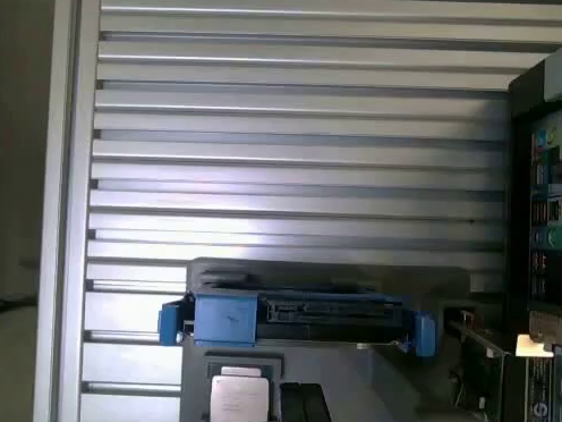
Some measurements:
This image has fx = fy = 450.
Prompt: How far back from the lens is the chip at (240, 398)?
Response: 316 mm.

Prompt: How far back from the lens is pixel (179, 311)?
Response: 185 mm.

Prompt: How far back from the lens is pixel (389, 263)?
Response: 350 mm.

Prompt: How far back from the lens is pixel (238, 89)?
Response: 362 mm.

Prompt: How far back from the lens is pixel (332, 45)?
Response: 364 mm.

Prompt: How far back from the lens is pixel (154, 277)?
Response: 348 mm.

